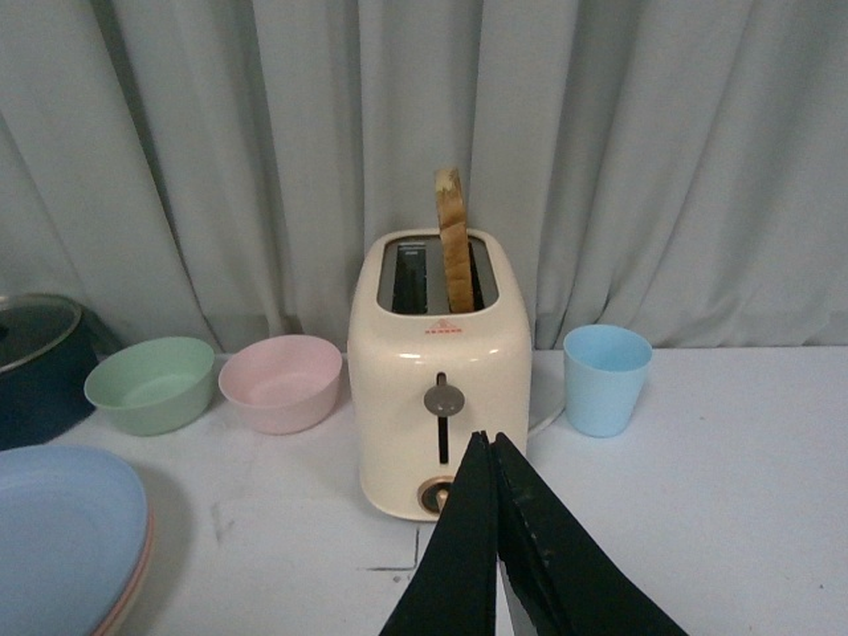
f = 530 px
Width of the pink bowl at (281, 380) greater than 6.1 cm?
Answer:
Yep.
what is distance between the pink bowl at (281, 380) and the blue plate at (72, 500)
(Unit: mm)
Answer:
It's about 209 mm.
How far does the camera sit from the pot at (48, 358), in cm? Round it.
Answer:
47 cm or so.
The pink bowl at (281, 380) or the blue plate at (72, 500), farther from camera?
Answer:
The pink bowl, by depth.
